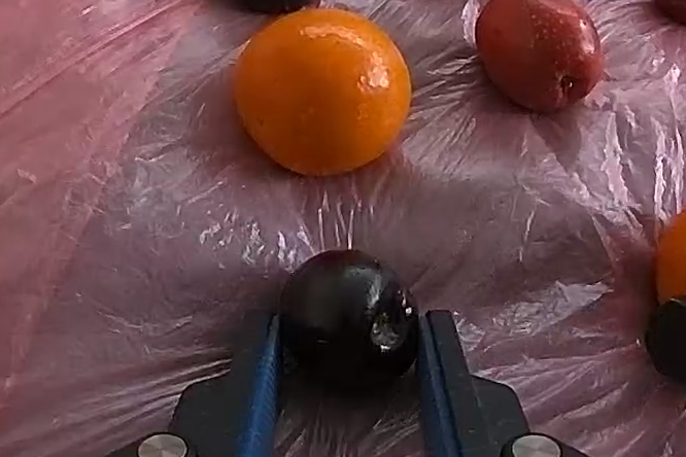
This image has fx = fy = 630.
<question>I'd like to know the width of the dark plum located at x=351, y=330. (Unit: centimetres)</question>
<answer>2.4</answer>
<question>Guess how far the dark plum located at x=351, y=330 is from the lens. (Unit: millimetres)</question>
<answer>106</answer>
